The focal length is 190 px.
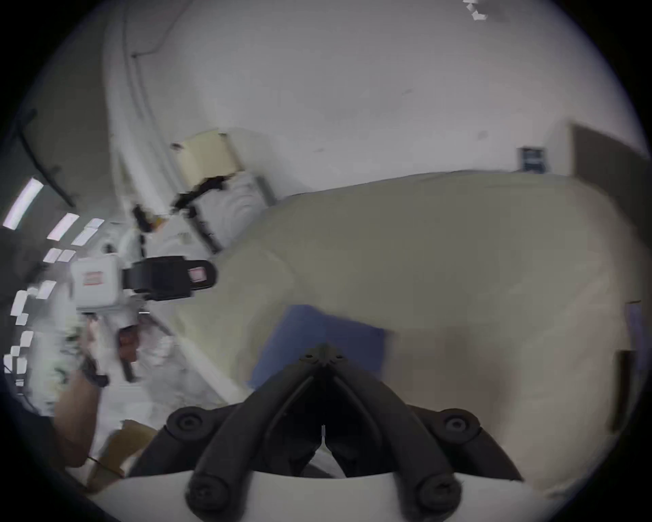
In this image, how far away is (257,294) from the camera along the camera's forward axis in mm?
532

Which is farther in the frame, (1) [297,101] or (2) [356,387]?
(1) [297,101]

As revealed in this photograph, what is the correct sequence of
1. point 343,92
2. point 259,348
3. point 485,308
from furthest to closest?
point 343,92 > point 259,348 > point 485,308

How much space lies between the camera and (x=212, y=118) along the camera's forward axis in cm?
125.0

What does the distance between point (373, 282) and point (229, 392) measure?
0.40 metres

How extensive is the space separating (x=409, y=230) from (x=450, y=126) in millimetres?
747

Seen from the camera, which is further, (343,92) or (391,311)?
(343,92)

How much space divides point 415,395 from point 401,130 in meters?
1.12

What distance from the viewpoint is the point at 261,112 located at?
1084 millimetres

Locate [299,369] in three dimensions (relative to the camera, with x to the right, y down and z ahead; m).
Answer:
(-0.013, 0.050, 0.081)

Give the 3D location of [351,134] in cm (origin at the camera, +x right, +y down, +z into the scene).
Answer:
(14.8, -75.0, 97.6)

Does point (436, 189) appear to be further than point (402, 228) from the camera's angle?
Yes

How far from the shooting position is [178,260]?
0.646ft

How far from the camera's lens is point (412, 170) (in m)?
0.95

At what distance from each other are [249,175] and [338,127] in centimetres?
76.7

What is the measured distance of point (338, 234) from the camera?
631 millimetres

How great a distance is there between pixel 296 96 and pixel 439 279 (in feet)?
4.24

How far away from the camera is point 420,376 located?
0.730 ft

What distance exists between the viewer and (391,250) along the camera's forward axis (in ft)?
1.53

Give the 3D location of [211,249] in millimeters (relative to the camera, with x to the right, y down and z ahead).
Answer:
(-740, -76, 1100)

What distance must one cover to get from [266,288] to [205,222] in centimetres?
85.9

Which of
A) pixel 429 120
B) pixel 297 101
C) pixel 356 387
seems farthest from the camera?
pixel 297 101

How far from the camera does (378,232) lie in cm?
55.3
